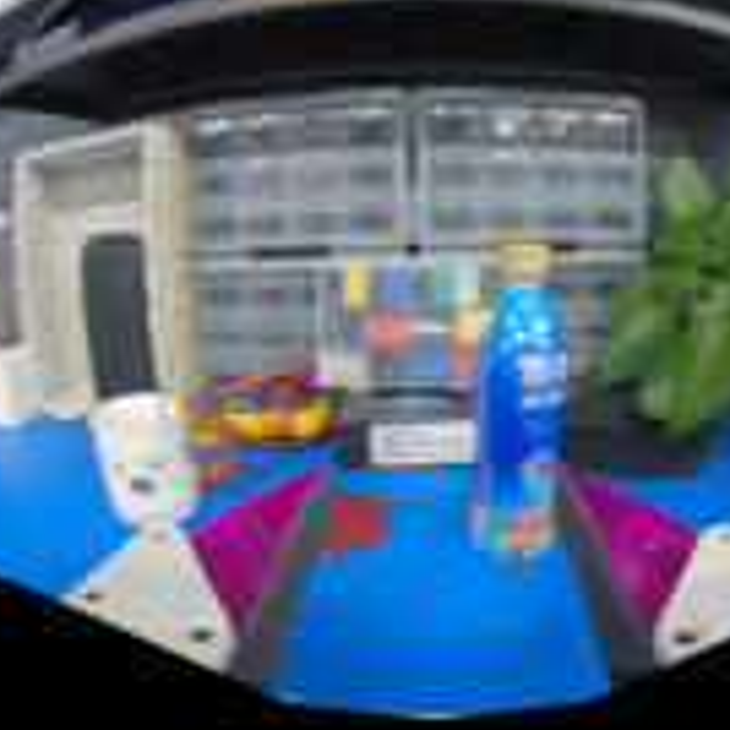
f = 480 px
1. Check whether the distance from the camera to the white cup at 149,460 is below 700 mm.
Yes
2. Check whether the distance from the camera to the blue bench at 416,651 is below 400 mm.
Yes
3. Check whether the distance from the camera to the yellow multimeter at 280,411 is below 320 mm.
No
